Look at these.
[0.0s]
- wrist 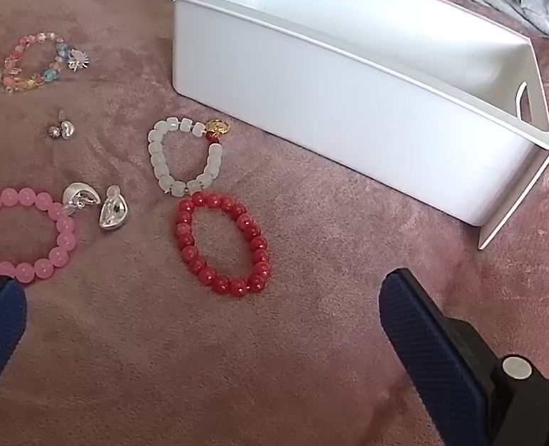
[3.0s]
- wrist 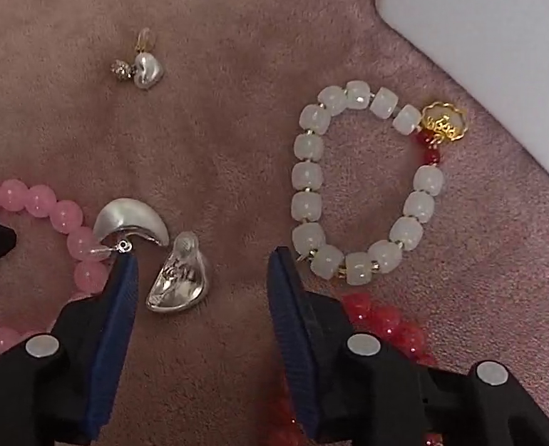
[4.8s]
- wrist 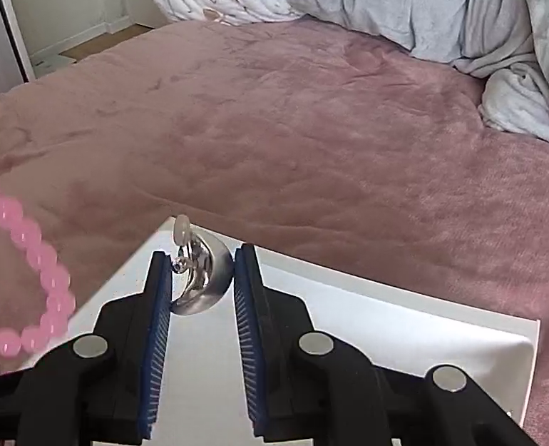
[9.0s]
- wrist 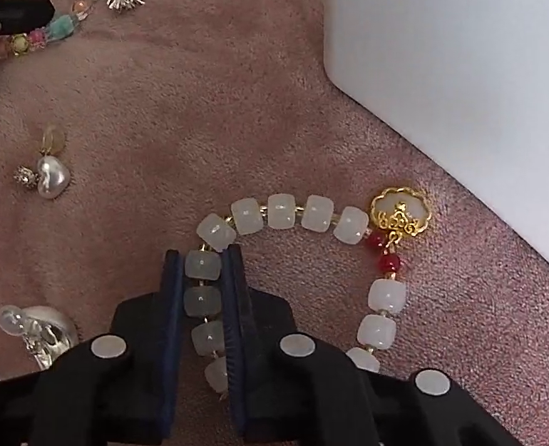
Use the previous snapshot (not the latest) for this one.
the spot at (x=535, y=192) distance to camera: 0.449 meters.
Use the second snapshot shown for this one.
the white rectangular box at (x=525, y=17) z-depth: 0.107 meters.
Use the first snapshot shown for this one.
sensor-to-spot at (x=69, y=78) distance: 0.325 meters.
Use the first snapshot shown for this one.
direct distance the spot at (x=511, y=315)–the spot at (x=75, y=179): 0.307 meters.
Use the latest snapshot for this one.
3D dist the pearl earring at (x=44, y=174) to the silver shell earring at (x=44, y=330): 0.051 meters.
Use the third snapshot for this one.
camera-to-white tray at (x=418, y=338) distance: 0.280 meters.
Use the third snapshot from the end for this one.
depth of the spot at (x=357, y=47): 0.163 meters.
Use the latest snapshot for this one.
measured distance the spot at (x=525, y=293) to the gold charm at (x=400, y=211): 0.049 meters.
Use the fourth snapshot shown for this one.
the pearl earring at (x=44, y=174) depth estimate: 0.128 meters.
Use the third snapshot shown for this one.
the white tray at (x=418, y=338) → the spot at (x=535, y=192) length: 0.287 meters.
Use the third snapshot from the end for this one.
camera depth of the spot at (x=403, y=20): 0.157 meters.
